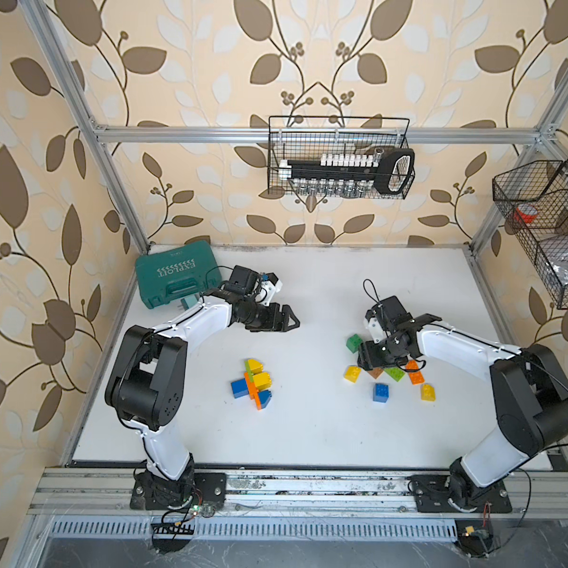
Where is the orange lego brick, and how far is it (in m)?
(254, 392), 0.872 m
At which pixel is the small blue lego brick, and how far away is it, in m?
(240, 388), 0.884 m
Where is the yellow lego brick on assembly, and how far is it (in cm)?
(262, 380), 89.6 cm
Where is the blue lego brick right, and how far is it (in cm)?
(380, 391), 86.4 cm
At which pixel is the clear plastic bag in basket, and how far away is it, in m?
(567, 259), 0.753 m
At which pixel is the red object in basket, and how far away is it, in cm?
(524, 213), 89.5 cm
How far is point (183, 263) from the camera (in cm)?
111.3
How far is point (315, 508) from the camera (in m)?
0.75
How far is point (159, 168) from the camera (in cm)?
103.3
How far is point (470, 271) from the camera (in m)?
1.17
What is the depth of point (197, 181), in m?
1.06
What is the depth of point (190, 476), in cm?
66.6
